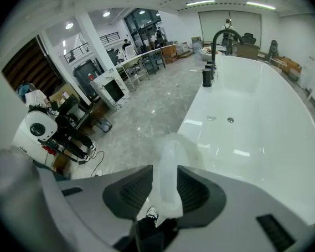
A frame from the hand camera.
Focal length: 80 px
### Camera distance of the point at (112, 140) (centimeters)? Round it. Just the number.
120

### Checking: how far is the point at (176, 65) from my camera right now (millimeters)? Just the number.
2595

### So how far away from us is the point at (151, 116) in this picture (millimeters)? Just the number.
1231

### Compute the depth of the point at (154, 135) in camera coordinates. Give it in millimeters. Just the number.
988

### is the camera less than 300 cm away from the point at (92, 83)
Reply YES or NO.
YES.

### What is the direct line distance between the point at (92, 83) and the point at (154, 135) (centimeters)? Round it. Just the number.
164

